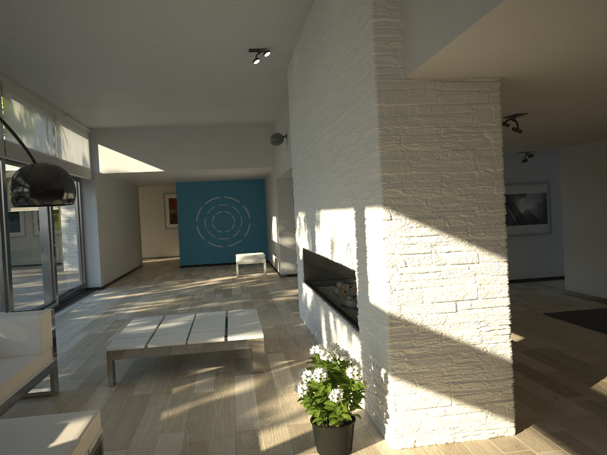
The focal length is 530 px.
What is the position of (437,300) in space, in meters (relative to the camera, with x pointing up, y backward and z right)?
(-0.43, -2.79, 0.71)

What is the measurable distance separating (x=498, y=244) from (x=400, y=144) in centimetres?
77

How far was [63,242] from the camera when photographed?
8.80 m

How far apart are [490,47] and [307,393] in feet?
6.13

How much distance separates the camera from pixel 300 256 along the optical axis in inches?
240

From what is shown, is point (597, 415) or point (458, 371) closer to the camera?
point (458, 371)

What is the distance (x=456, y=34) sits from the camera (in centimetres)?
213

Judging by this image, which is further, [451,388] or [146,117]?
[146,117]

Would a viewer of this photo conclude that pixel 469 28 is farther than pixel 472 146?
No

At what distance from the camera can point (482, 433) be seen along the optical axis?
285cm

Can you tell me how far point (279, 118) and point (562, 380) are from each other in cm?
661

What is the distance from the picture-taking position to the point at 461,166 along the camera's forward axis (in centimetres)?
281

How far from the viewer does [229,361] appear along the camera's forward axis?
181 inches

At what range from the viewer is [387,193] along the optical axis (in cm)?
275

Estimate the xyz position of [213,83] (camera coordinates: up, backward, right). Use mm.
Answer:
(1830, -6990, -1194)

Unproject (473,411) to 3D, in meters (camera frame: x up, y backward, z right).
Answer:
(-1.03, -2.83, 0.91)

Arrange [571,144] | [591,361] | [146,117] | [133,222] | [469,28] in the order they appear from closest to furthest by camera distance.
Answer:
1. [469,28]
2. [591,361]
3. [571,144]
4. [146,117]
5. [133,222]

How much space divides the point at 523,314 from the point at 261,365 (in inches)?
129

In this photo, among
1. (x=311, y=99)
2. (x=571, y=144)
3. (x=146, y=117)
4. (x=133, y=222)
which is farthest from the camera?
(x=133, y=222)

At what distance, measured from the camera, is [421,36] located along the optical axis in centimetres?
250

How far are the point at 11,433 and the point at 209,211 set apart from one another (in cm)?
1142

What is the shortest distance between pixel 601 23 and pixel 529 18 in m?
0.34

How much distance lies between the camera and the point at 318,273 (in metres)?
5.98
